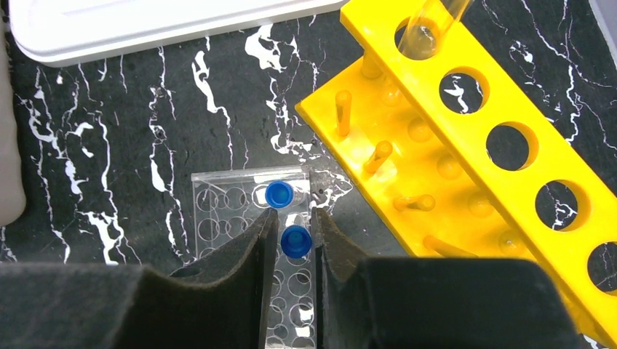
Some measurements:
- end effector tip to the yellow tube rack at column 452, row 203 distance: 12 cm
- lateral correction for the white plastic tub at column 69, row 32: left
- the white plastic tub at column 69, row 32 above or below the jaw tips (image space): above
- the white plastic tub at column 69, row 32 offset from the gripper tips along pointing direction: 17 cm
